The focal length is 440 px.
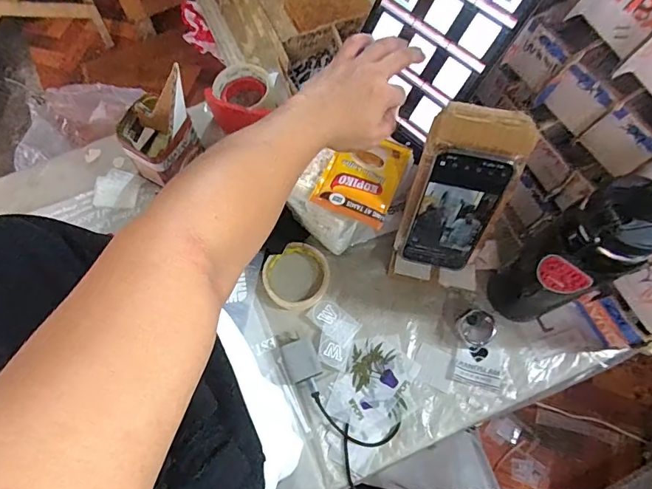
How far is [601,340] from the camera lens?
1.973 ft

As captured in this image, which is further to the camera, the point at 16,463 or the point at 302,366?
the point at 302,366

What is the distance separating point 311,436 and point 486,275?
0.33 meters

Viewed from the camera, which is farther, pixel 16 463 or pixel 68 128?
pixel 68 128

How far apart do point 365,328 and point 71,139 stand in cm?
84.0

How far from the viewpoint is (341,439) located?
548 millimetres

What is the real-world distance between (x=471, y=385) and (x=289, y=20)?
2.354 feet

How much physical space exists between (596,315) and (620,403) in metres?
0.89

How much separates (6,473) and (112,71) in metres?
2.11

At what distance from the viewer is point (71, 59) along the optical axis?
78.08 inches

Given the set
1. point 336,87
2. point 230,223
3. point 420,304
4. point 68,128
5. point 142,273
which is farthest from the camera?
point 68,128

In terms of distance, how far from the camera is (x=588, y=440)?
127.4cm

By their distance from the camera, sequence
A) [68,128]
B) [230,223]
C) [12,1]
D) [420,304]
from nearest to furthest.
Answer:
[230,223]
[420,304]
[68,128]
[12,1]

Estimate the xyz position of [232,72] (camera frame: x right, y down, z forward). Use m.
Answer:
(-0.151, -0.276, 0.711)

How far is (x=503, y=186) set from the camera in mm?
479

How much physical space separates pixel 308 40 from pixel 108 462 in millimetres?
690

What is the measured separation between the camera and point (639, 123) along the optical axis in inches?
17.56

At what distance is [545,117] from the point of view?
1.794 ft

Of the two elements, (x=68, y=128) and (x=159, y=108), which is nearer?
(x=159, y=108)

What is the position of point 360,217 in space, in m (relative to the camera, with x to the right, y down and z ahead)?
(0.040, -0.032, 0.533)

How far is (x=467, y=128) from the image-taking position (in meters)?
0.45

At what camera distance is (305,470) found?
1.762 feet

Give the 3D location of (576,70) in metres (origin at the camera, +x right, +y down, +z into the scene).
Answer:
(0.256, -0.178, 0.476)
